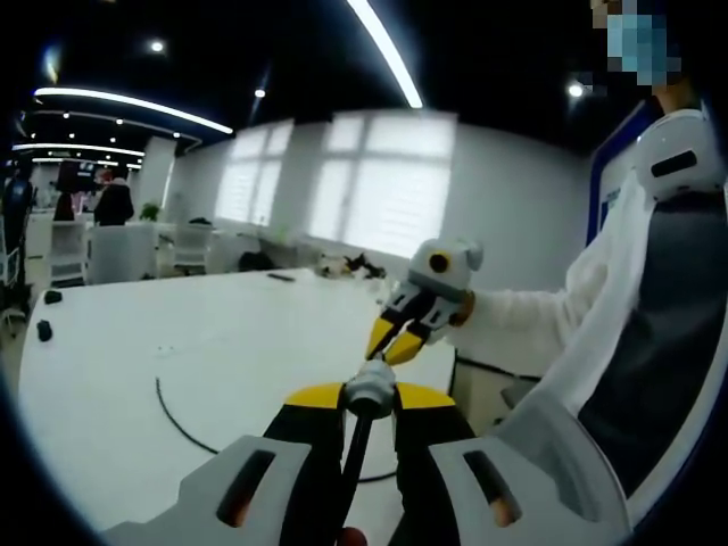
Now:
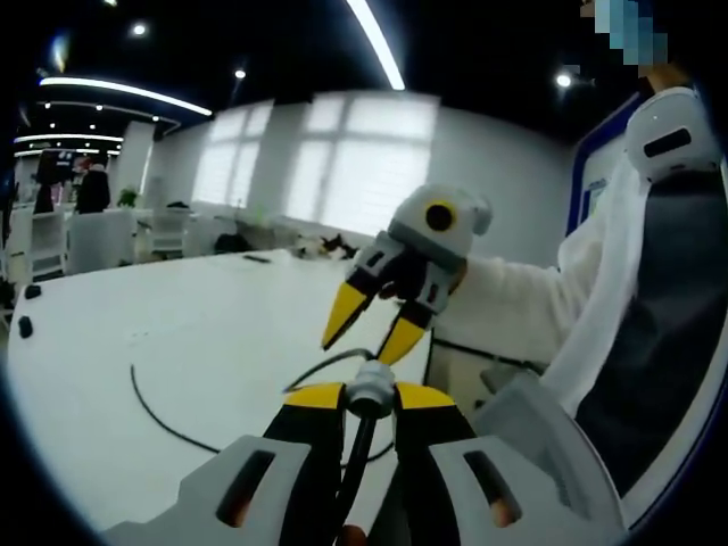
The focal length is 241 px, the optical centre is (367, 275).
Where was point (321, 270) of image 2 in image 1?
[345, 289]
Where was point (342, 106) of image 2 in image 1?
[363, 125]
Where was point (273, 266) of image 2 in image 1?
[297, 285]
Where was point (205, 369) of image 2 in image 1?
[232, 384]
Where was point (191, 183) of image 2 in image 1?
[213, 200]
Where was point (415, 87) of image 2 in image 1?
[432, 103]
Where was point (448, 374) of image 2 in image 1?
[470, 392]
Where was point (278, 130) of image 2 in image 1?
[299, 149]
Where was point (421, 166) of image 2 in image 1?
[441, 184]
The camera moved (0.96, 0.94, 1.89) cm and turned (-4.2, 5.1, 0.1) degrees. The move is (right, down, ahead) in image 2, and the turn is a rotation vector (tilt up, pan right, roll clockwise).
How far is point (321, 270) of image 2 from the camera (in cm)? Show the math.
In image 1: (345, 289)
Lens distortion: small
With the camera's turn undone = (345, 289) rotated by (4.2, -5.1, -0.1) degrees = (323, 271)
Parallax in x = 323 - 321 = 2 px, too small to triangulate
Depth ≈ 144.2 cm
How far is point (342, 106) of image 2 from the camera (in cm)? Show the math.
In image 1: (363, 125)
Lens distortion: too large to triangulate
Depth ≈ 240.0 cm
